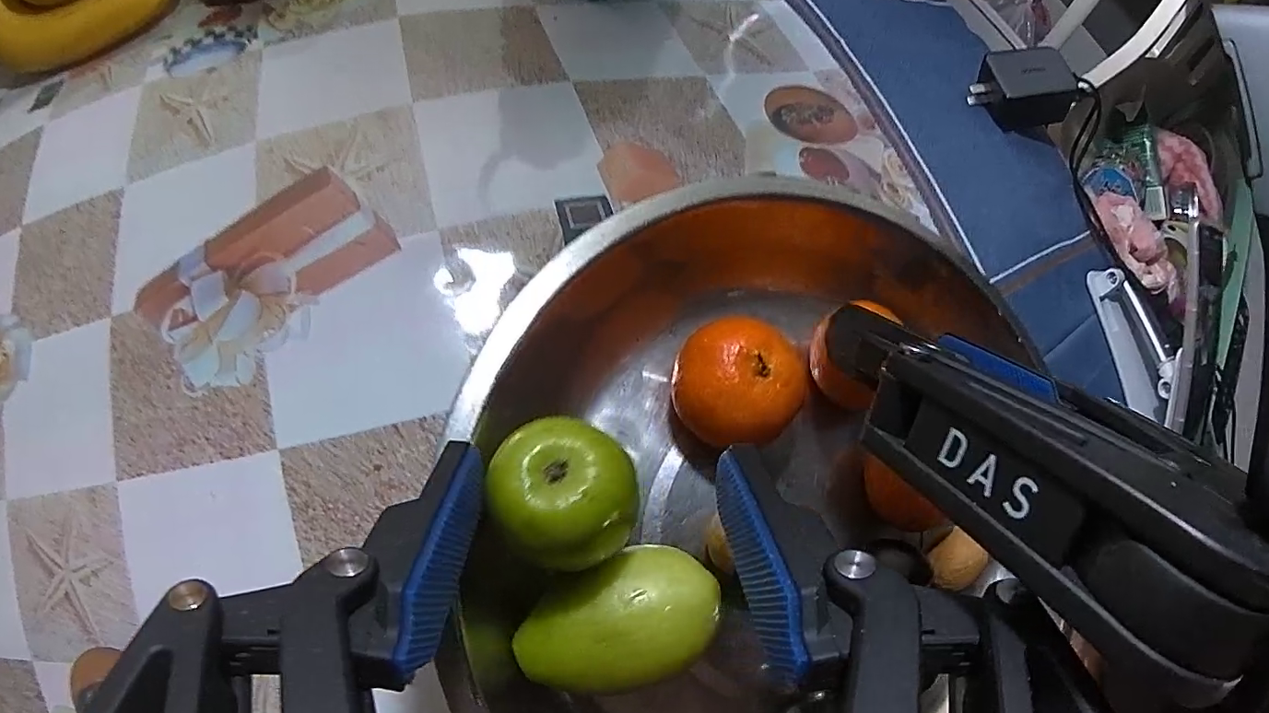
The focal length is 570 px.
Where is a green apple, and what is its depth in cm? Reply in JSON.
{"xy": [561, 482], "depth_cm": 11.4}
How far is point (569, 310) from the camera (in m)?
0.158
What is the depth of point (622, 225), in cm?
16.6
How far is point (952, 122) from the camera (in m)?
0.281
